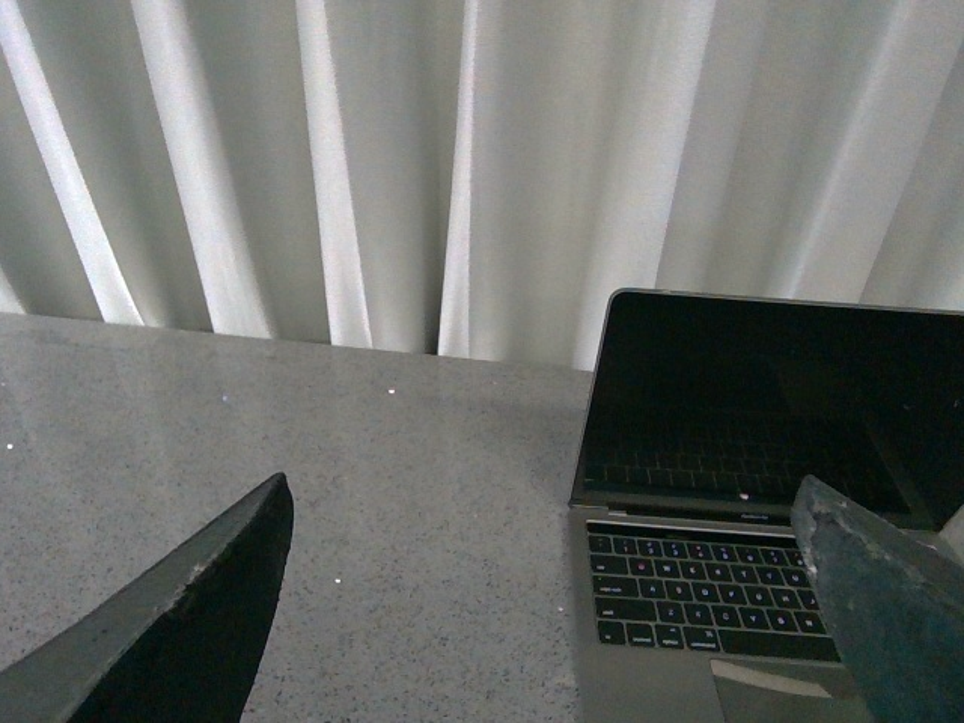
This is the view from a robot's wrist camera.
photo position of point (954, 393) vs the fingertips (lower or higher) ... Higher.
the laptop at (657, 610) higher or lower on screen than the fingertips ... Lower.
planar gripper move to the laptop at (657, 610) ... Right: 11.2cm, down: 27.7cm.
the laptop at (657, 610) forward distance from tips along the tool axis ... 19.4cm.
